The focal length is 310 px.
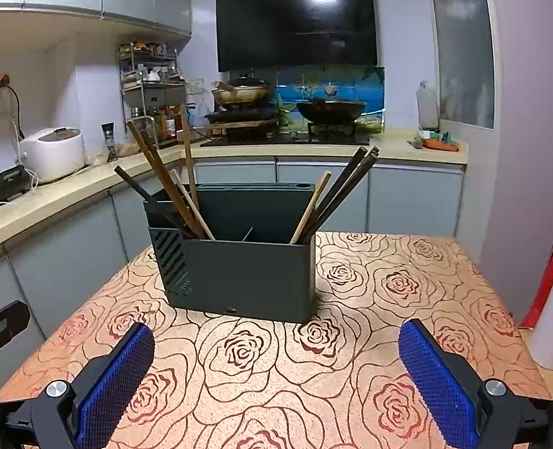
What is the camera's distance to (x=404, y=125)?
1513mm

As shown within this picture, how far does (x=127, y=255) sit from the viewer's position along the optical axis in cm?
100.4

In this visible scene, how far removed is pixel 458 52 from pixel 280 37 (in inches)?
34.95

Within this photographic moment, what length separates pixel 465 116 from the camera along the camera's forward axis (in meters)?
1.02

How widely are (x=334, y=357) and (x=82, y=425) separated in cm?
30.5

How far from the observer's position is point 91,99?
3.784ft

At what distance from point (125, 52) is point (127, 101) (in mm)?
273

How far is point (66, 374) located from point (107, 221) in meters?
0.72

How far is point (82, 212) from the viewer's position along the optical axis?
0.79m

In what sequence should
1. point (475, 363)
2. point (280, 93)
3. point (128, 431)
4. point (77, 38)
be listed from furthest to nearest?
point (280, 93) → point (77, 38) → point (475, 363) → point (128, 431)

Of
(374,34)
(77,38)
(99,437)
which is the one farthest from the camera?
(374,34)

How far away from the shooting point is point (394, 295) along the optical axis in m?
0.42

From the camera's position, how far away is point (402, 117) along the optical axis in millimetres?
1497

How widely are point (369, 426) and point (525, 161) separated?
0.90m

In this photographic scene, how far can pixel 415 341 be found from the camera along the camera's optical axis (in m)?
0.10

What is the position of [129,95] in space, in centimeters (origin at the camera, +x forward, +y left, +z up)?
(137.4, 76.9, 68.8)

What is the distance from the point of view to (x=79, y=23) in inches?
34.16

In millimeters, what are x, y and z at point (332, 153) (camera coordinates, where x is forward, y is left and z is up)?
(1133, -212, 274)

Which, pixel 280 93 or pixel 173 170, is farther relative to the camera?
pixel 280 93

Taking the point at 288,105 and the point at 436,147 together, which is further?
the point at 288,105

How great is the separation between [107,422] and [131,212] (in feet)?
3.50

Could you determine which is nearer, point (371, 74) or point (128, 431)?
point (128, 431)

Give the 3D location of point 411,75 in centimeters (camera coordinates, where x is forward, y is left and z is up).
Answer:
(139.2, -72.4, 81.1)
